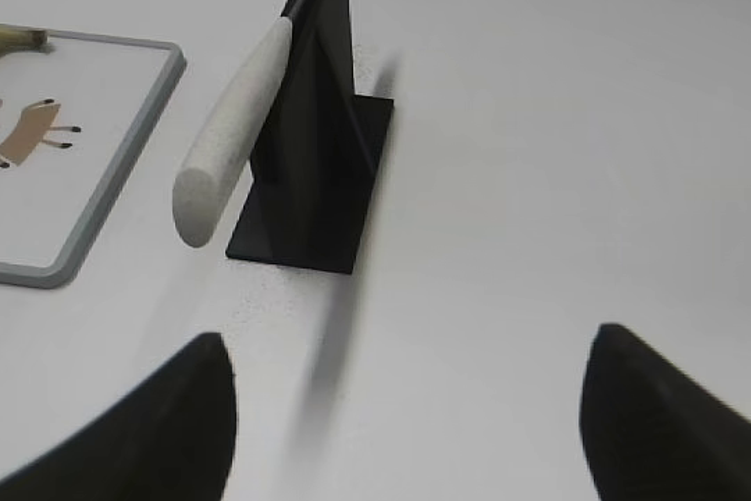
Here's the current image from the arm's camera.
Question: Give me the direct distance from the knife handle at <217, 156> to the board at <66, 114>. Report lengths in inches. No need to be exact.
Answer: 11 in

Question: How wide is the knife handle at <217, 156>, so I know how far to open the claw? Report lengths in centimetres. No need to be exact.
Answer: 2 cm

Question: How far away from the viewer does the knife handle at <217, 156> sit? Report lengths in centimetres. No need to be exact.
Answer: 27 cm

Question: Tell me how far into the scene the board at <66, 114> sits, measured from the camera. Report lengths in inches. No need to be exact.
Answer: 19 in

